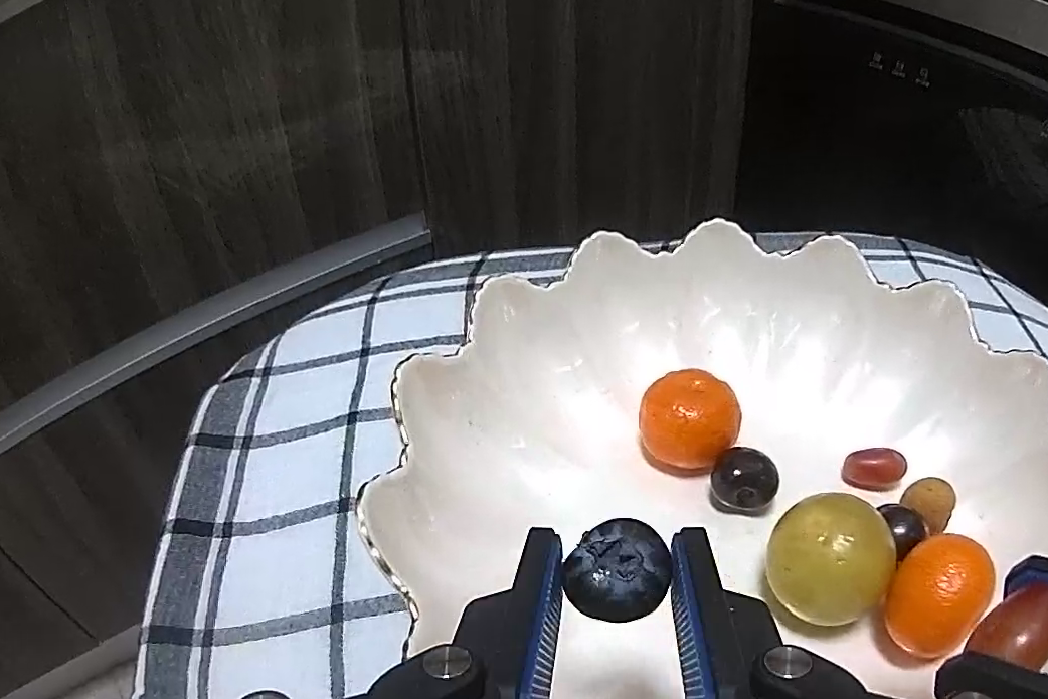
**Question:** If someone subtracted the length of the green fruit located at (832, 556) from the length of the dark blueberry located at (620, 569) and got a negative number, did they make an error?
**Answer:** No

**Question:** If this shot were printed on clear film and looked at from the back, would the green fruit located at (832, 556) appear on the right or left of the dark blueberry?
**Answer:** Left

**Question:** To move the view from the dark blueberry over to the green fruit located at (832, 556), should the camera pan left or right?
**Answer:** Right

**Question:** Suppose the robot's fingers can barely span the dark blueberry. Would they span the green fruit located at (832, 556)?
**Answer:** No

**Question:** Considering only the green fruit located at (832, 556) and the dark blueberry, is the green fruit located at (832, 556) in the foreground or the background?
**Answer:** The background

